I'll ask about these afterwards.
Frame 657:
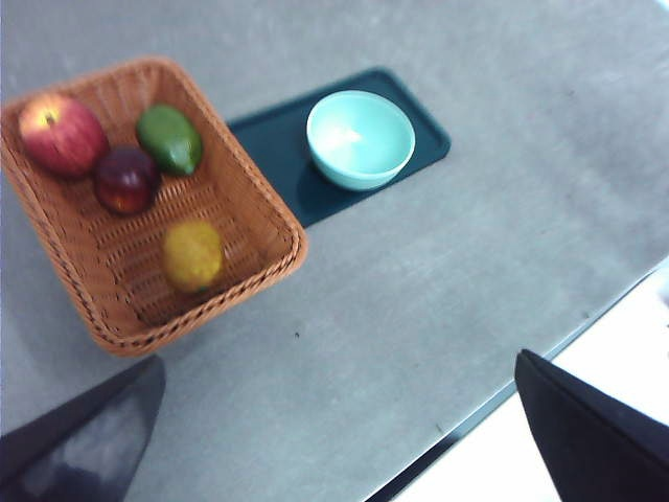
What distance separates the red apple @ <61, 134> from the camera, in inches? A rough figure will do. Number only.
17
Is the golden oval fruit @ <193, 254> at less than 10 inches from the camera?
Nope
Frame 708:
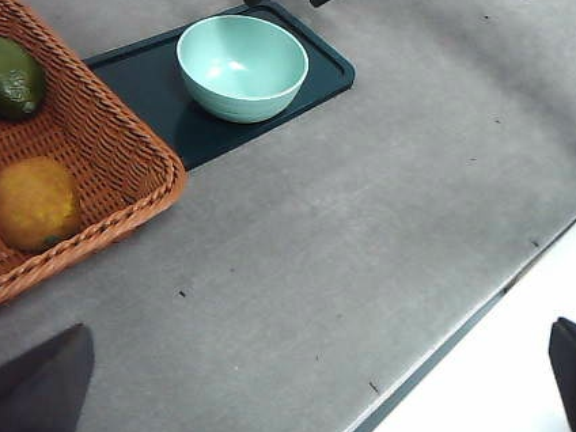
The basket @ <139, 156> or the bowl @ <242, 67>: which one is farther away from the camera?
bowl
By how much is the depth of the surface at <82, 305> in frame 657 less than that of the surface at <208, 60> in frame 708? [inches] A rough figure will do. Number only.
9
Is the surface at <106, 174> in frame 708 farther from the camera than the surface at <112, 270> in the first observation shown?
Yep
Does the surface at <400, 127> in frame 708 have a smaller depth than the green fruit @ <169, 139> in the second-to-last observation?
Nope
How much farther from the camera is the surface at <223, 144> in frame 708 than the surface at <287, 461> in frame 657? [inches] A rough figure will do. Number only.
7
